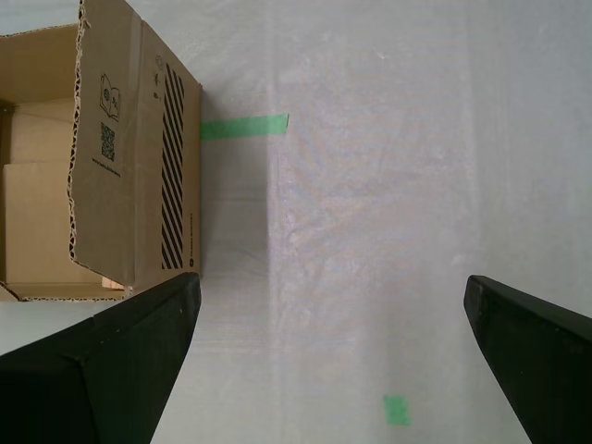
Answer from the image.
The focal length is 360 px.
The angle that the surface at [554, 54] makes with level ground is 0 deg.
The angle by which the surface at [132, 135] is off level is 82 deg.
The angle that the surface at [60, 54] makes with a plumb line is 1 deg.
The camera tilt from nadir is 10 deg.
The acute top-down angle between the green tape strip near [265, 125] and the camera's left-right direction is 2 deg.
